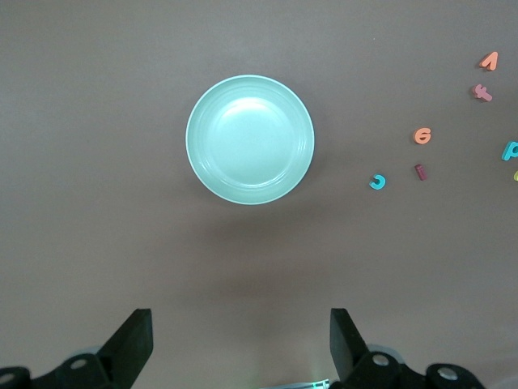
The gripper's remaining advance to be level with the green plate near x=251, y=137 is 35 cm.
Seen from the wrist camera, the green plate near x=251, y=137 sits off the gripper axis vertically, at 13 cm up.
